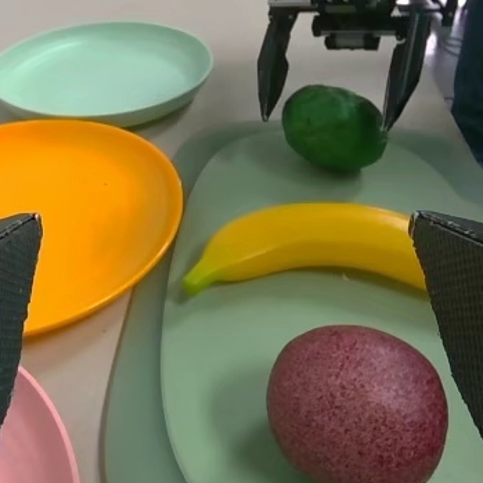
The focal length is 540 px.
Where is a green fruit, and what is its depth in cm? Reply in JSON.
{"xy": [332, 126], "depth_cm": 34.0}
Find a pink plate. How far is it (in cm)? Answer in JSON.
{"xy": [33, 475], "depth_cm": 20.3}
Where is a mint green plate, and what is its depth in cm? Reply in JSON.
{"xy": [119, 74], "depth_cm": 49.6}
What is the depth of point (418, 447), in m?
0.168
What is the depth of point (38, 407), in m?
0.220
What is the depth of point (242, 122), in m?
0.416
